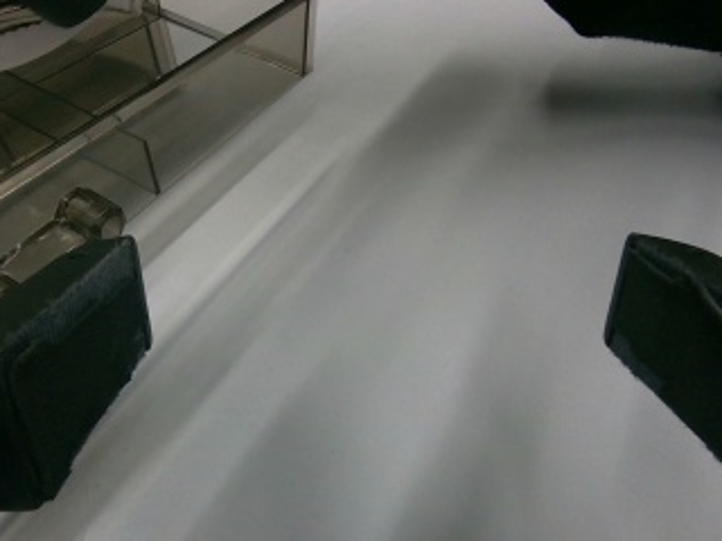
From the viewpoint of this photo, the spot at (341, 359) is 13 centimeters away.
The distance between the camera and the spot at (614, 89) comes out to 24 centimeters.
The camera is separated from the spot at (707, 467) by 12 centimeters.
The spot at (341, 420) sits 12 centimeters from the camera.
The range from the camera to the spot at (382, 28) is 27 centimeters.
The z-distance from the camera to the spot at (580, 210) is 18 centimeters.
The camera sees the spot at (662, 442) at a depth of 12 centimeters.
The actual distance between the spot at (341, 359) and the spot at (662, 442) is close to 8 centimeters.
